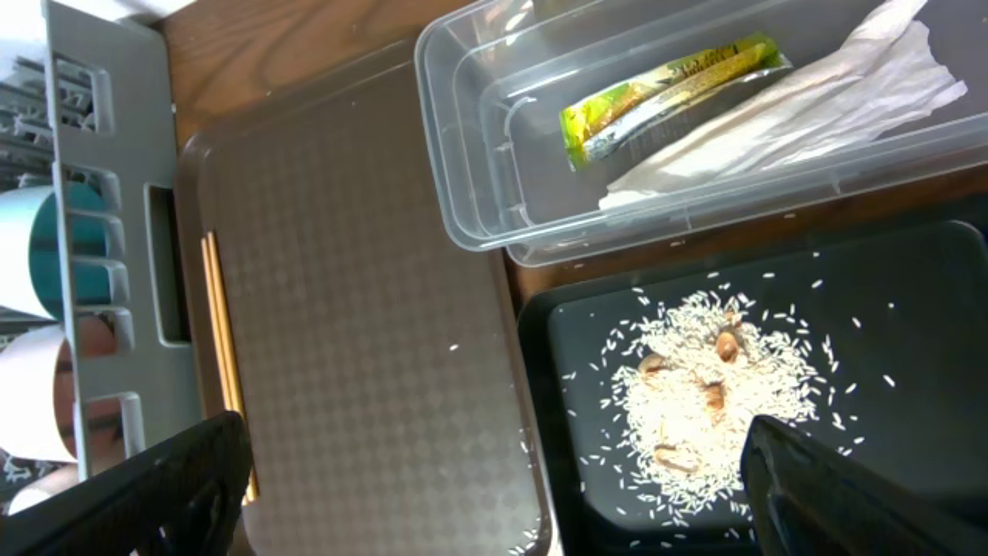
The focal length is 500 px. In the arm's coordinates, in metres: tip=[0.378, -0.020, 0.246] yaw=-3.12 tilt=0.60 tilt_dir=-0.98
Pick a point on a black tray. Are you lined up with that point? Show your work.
Black tray: at (911, 261)
Going straight down, the gripper lands at: (621, 353)
Offset right in the picture: about 0.158 m
Offset up in the picture: about 0.058 m
Picture right, in the arm's axes = (cos(yaw), sin(yaw)) = (cos(-3.12), sin(-3.12)) = (-1.000, -0.022)
Picture up, in the arm's axes = (-sin(yaw), cos(yaw)) = (0.022, -1.000)
Move = offset right * picture right + offset up * picture up = 0.158 * (-1.000, -0.022) + 0.058 * (0.022, -1.000) = (-0.157, -0.061) m
Target = tip + move = (0.378, -0.020) + (-0.157, -0.061) = (0.221, -0.081) m
Length of the move = sqrt((-0.157)^2 + (-0.061)^2) = 0.168 m
Lined up (within 0.02 m)? 0.168 >= 0.02, so no
